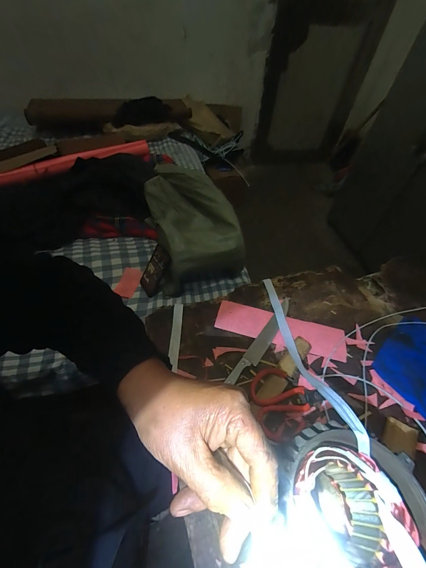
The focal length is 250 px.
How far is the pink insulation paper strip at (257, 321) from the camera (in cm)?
53.4
